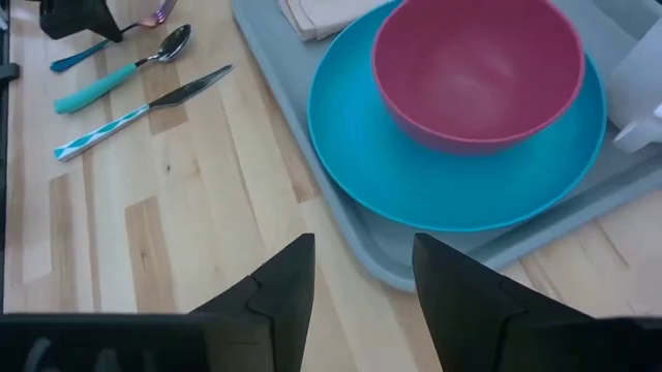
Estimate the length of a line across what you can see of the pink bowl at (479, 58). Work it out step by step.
Actual span ≈ 14.7 cm
Edges: (374, 76), (582, 76)
Span in pixels = 582 − 374 = 208 px
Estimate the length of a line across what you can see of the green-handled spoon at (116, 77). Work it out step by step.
Actual span ≈ 18.9 cm
Edges: (58, 113), (190, 34)
Span in pixels = √((190 − 58)² + (113 − 34)²) = 154 px
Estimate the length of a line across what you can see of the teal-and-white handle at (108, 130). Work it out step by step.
Actual span ≈ 11.1 cm
Edges: (56, 157), (145, 113)
Span in pixels = √((145 − 56)² + (157 − 113)²) = 99 px
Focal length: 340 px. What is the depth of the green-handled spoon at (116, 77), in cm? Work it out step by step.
Distance from the camera = focal length × actual span ÷ span in pixels = 340 × 18.9 ÷ 154 = 41.7 cm
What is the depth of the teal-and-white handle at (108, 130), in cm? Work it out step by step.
Distance from the camera = focal length × actual span ÷ span in pixels = 340 × 11.1 ÷ 99 = 38.1 cm
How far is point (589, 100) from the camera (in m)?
0.289
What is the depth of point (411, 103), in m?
0.318
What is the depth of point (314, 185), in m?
0.331
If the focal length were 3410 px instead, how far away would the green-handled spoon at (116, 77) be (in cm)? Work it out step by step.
Distance from the camera = focal length × actual span ÷ span in pixels = 3410 × 18.9 ÷ 154 = 418.5 cm
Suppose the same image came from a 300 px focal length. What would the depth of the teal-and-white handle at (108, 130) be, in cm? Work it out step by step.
Distance from the camera = focal length × actual span ÷ span in pixels = 300 × 11.1 ÷ 99 = 33.6 cm
